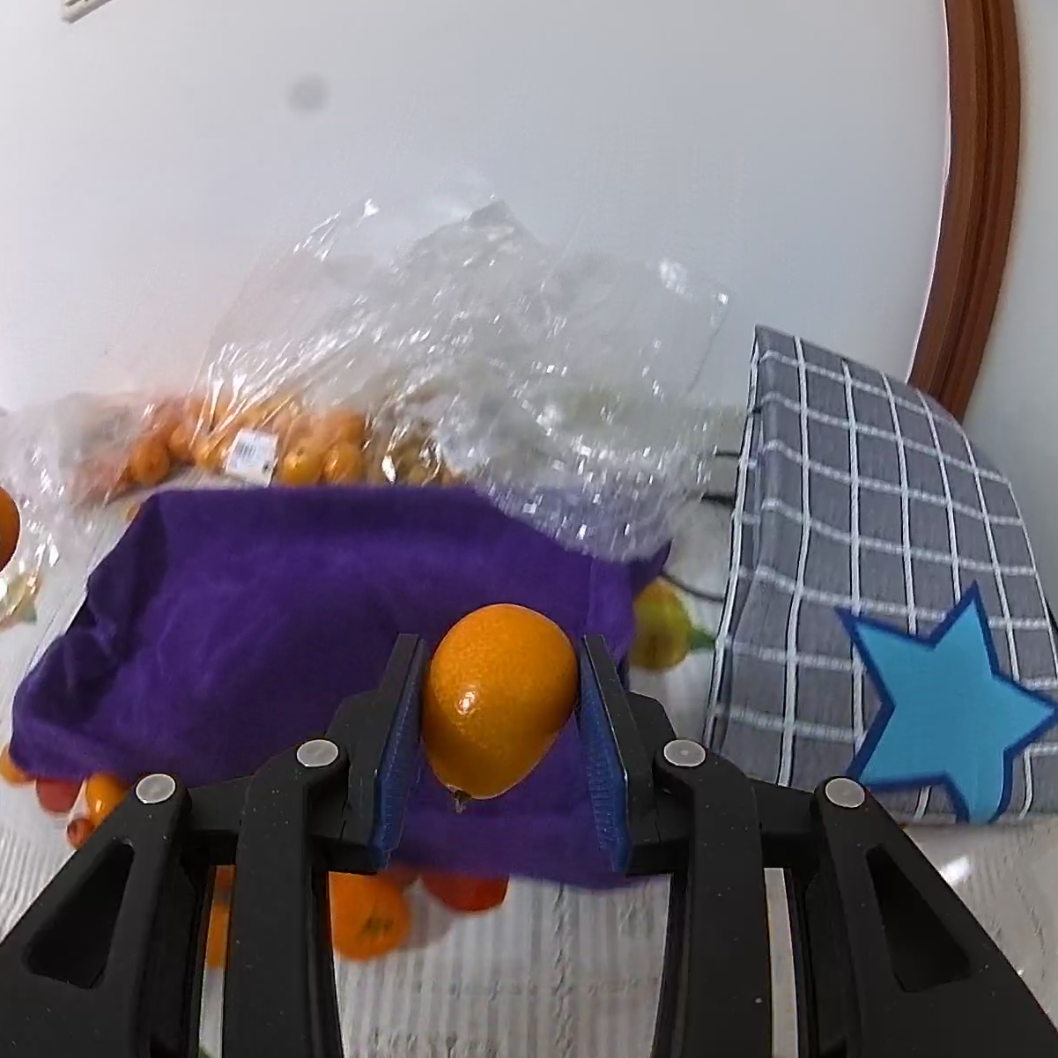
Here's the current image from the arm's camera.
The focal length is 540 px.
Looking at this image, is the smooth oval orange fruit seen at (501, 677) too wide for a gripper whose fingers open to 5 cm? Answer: No.
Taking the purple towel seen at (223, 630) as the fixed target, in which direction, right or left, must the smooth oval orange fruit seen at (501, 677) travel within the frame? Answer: Left.
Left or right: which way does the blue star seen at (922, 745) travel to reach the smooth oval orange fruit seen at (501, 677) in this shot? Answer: Left.
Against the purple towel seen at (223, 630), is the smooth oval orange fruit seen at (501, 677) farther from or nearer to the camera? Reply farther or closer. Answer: Closer.
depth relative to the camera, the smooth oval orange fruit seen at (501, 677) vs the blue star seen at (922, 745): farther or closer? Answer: Closer.
